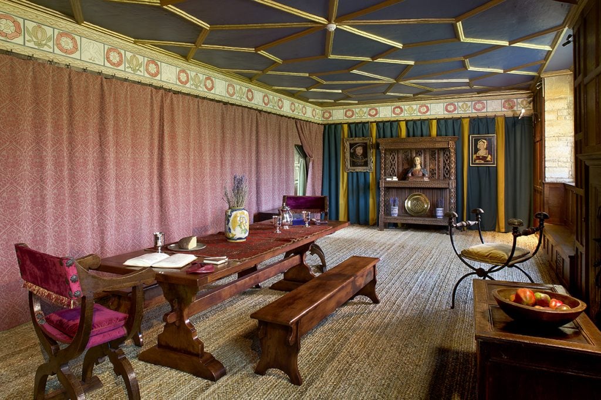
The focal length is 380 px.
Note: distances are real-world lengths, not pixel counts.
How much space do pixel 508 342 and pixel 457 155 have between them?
6819 millimetres

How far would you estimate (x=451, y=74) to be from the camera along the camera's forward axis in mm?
6062

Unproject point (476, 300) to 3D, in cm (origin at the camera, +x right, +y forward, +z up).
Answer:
(104, 228, -59)

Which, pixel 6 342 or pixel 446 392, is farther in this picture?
pixel 6 342

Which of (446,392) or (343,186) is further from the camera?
(343,186)

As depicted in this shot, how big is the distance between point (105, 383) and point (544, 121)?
21.4 ft

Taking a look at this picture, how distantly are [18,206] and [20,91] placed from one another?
1.01 metres

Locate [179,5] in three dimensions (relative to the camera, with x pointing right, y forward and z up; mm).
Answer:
(-1107, 3504, 1777)

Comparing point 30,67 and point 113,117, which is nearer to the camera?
point 30,67

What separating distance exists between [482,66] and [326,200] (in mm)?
3106

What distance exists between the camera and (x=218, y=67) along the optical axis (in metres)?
5.61

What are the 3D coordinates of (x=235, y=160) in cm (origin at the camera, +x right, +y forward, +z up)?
(-105, 621, 64)

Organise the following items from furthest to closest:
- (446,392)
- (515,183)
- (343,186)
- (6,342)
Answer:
(343,186) > (515,183) > (6,342) > (446,392)

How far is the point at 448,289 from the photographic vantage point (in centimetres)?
414

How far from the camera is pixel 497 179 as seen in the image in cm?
770

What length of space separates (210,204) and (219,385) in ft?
11.8

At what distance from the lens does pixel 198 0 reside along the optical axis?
3424 millimetres

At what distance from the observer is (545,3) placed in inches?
138

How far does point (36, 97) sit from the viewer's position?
11.4 ft

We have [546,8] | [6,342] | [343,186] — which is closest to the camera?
[6,342]

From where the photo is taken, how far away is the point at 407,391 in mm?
2225

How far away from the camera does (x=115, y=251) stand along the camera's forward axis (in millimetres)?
4188

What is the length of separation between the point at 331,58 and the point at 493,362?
170 inches
